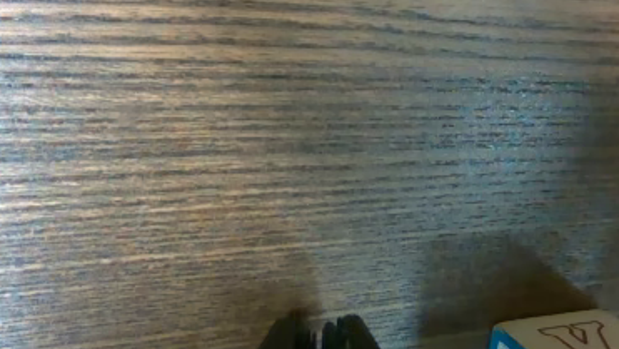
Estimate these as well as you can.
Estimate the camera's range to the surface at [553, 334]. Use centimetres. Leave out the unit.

11.2

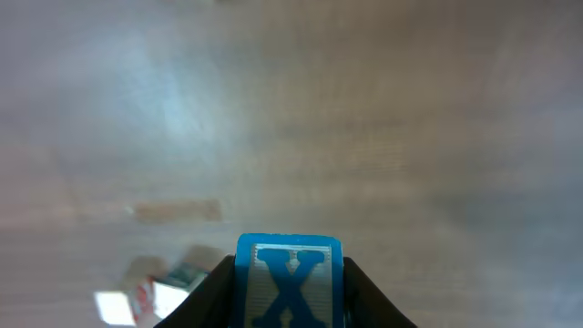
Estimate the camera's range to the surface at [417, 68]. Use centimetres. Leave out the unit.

18.0

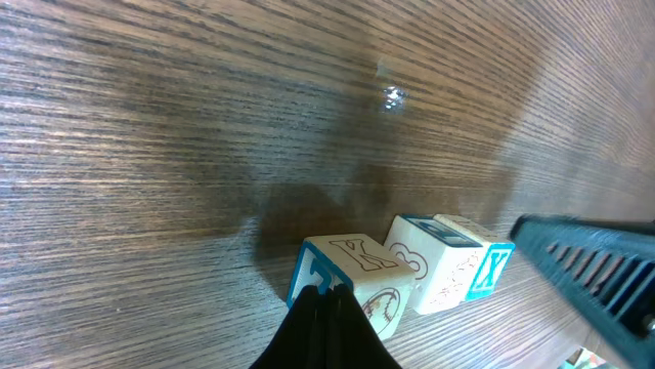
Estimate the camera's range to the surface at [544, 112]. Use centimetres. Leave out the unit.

19.3

